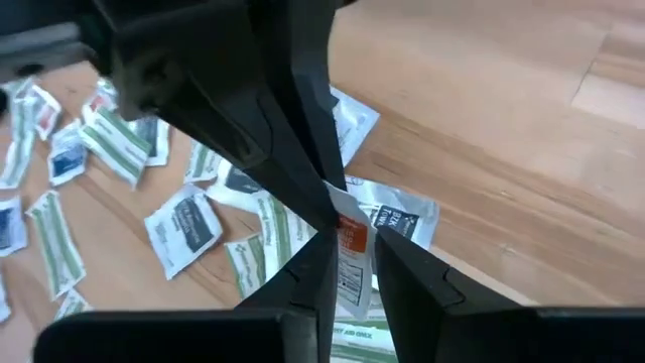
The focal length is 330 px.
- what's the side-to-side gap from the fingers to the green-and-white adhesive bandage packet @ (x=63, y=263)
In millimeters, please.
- My estimate is 219 mm to the left.
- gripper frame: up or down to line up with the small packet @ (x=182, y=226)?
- It's down in the gripper's frame.
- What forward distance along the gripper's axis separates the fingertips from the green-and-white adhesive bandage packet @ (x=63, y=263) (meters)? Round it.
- About 0.12 m.
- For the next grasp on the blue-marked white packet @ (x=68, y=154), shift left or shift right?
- That's left.
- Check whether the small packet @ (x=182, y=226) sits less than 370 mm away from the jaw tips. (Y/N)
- Y.
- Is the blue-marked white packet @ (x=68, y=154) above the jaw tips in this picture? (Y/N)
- Y.
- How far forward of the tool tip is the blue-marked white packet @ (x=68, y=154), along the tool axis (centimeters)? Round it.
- Looks like 17 cm.
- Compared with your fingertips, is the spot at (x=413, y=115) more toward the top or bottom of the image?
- The spot at (x=413, y=115) is closer to the top edge than the fingertips.
